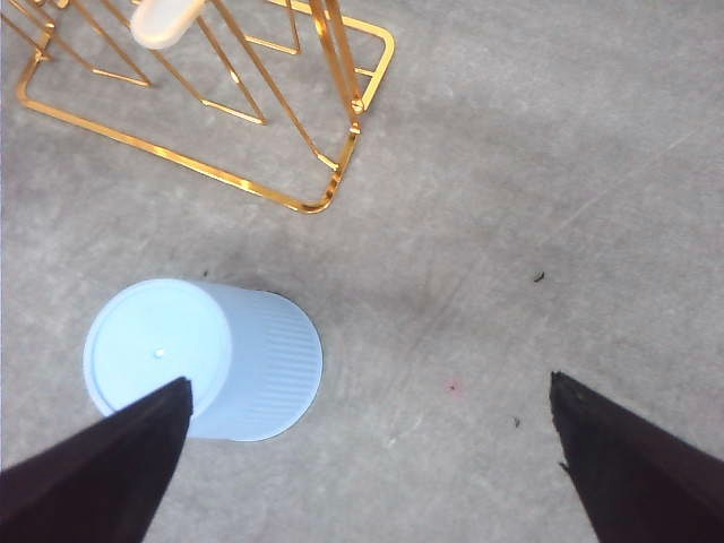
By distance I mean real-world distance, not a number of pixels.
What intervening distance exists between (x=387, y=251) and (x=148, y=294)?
143 millimetres

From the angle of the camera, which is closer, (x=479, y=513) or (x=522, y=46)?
(x=479, y=513)

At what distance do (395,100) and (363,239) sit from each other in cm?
9.2

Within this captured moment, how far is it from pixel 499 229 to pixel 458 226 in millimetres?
23

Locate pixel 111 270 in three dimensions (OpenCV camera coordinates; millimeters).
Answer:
(-158, 1, 312)

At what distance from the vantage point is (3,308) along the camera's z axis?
1.026ft

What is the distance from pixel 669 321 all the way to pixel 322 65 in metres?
0.256

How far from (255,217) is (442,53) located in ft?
0.516

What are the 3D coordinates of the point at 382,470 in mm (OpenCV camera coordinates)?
(6, 107, 275)

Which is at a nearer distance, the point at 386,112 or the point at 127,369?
the point at 127,369

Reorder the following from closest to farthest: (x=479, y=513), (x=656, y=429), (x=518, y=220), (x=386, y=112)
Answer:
(x=656, y=429), (x=479, y=513), (x=518, y=220), (x=386, y=112)

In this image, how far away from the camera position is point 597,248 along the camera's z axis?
0.954 ft

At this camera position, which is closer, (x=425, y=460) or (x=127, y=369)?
(x=127, y=369)

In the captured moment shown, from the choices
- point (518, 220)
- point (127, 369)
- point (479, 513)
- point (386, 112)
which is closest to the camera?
point (127, 369)

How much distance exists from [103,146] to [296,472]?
236 mm

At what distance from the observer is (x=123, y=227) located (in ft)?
1.041

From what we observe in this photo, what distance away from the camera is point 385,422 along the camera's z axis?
0.280 meters

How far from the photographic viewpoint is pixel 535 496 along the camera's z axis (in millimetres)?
266

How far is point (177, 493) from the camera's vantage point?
281 millimetres

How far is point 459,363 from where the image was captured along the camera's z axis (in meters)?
0.284

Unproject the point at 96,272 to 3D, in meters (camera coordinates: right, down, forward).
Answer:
(-0.167, 0.001, 0.313)

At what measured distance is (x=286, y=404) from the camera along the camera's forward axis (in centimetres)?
25.4

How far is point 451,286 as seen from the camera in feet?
0.961
